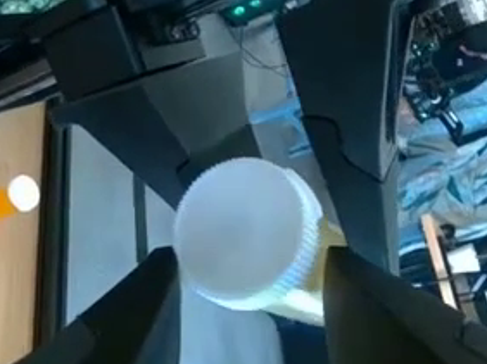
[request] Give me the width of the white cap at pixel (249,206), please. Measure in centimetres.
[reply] 2.7 centimetres
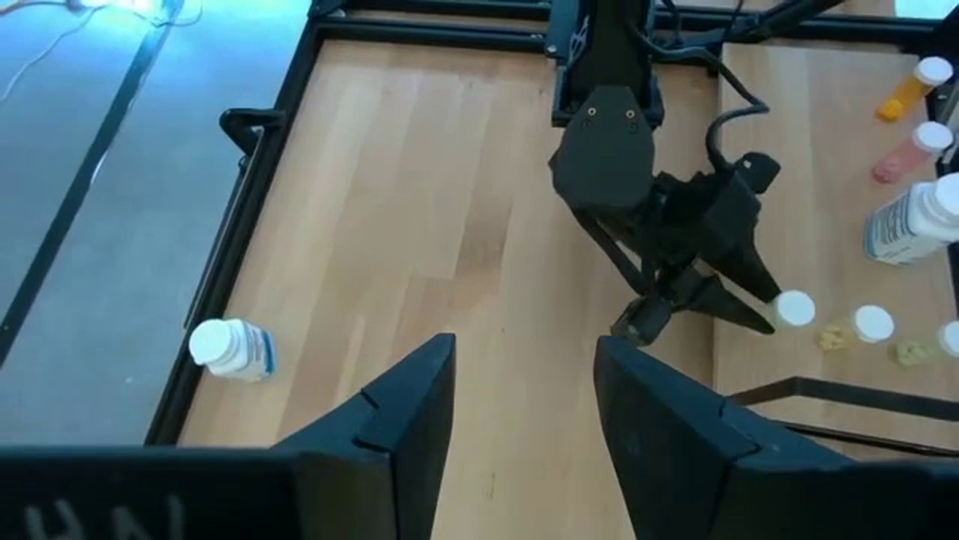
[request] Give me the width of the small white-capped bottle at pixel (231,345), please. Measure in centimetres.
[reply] 5.3 centimetres
